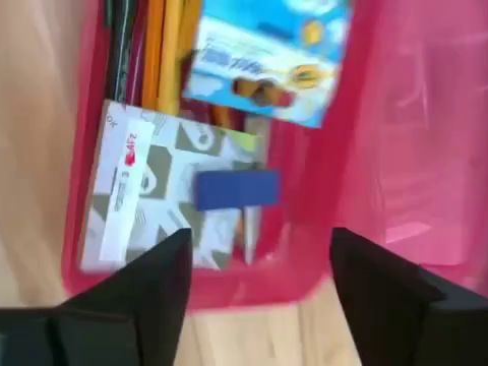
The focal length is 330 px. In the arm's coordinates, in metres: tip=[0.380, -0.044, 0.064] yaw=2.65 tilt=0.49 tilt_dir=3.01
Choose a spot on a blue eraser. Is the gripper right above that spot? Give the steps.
Blue eraser: pixel (227, 188)
Where the gripper would land: (200, 205)
Gap right in the picture ≈ 0.013 m
Gap up in the picture ≈ 0.007 m
Picture right, in the arm's axes = (cos(yaw), sin(yaw)) = (cos(2.65), sin(2.65)) = (-0.882, 0.472)
Picture up, in the arm's axes = (-sin(yaw), cos(yaw)) = (-0.472, -0.882)
Move = gap right × picture right + gap up × picture up = 0.013 × (-0.882, 0.472) + 0.007 × (-0.472, -0.882) = (-0.015, 0.000) m
Goal = tip + move = (0.380, -0.044) + (-0.015, 0.000) = (0.365, -0.044) m
Length of the move = √((-0.015)² + 0.000²) = 0.015 m
Lined up (within 0.02 m)? 0.015 < 0.02, so yes
